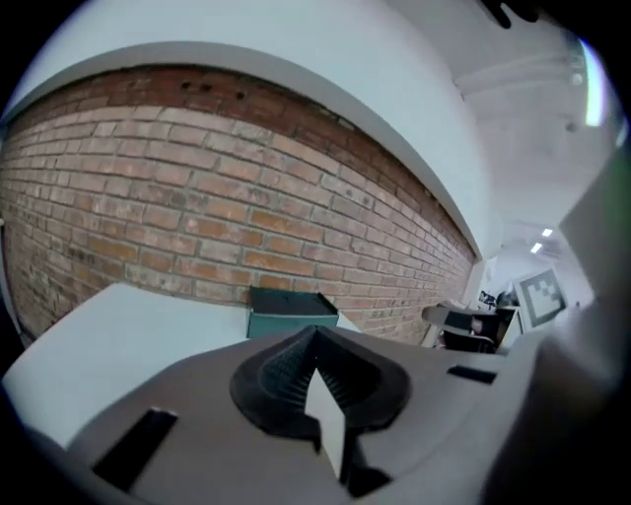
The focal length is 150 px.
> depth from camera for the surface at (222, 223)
37.4 cm
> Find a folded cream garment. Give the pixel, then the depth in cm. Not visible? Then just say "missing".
missing
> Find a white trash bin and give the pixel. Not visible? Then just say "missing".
missing
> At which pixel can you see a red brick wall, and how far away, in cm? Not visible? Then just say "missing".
(197, 216), 34.1 cm
